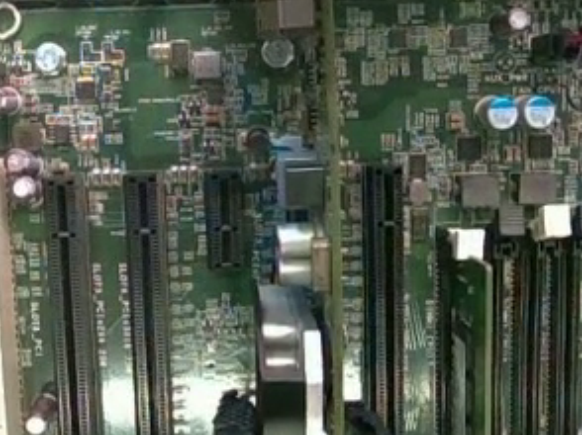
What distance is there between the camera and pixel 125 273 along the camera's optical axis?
204 millimetres

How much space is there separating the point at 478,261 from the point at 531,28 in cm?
6.4

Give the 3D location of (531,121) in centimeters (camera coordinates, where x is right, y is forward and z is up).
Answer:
(6.0, 19.7, 2.4)

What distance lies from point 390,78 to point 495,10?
3.2cm

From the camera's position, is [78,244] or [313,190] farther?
[78,244]

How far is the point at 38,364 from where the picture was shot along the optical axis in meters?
0.20

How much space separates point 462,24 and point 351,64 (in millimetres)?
30

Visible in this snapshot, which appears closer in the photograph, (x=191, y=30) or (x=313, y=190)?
(x=313, y=190)

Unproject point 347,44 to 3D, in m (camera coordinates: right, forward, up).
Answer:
(0.014, 0.200, 0.045)

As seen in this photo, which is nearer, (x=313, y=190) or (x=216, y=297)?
(x=313, y=190)

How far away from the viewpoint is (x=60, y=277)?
202 mm

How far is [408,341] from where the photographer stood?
21.1cm

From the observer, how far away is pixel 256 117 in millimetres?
201

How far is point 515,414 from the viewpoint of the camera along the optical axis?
0.706 feet

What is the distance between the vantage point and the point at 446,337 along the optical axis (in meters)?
0.21

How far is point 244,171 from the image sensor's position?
202mm

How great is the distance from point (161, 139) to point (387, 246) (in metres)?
0.07

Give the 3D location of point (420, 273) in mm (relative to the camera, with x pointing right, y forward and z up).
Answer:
(34, 209, -15)

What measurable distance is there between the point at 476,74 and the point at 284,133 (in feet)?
0.17

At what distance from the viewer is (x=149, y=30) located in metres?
0.20

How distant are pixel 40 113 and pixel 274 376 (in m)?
0.10
